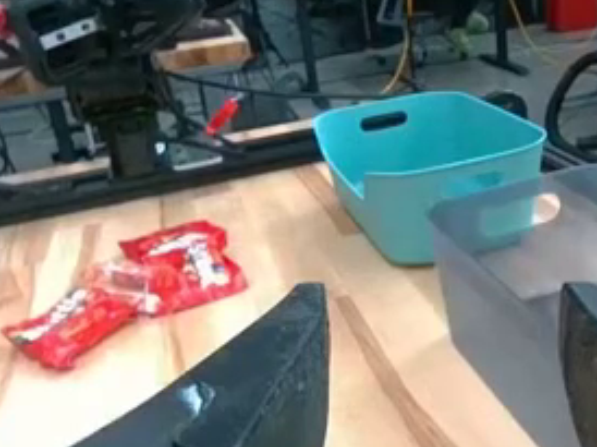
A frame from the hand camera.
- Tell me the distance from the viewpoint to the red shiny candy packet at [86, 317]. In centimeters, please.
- Close to 47.0 cm.
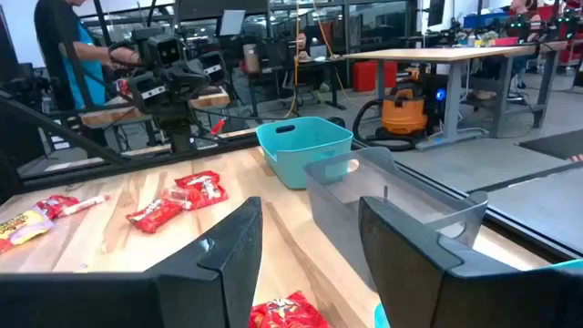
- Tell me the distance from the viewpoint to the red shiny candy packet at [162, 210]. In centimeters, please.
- Close to 47.2 cm.
